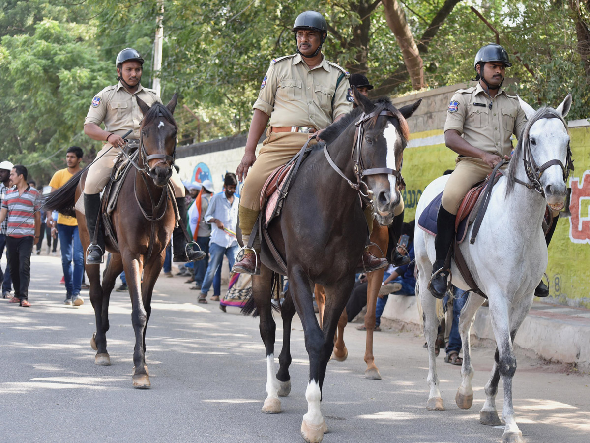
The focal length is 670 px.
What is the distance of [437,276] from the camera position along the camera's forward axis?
6.05 meters

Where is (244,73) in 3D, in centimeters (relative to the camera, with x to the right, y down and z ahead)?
(-128, -374, 1678)

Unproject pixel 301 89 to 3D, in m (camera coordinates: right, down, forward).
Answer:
(0.06, -1.22, 6.15)

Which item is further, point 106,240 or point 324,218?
point 106,240

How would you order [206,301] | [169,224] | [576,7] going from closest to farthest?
1. [169,224]
2. [576,7]
3. [206,301]

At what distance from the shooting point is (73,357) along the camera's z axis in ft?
24.7

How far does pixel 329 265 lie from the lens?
5.18m

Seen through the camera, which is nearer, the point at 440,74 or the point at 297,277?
the point at 297,277

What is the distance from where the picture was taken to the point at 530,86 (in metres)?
10.6

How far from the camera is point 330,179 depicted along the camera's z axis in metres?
5.18

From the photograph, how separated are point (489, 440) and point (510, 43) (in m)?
8.36

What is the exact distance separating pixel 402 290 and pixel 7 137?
35122 mm

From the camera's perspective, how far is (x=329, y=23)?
1534cm

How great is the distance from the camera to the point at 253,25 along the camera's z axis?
15.1m

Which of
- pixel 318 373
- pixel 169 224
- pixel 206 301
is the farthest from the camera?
pixel 206 301

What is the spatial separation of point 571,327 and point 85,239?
234 inches

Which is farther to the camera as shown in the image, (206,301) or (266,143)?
(206,301)

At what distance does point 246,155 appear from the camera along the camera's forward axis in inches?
247

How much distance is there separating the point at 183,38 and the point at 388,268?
368 inches

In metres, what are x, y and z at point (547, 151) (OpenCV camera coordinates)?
(1.83, -0.50, 4.82)

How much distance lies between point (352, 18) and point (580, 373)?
30.3 feet

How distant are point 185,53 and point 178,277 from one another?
6.30 metres

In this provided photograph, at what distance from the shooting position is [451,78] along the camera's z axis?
1453 centimetres
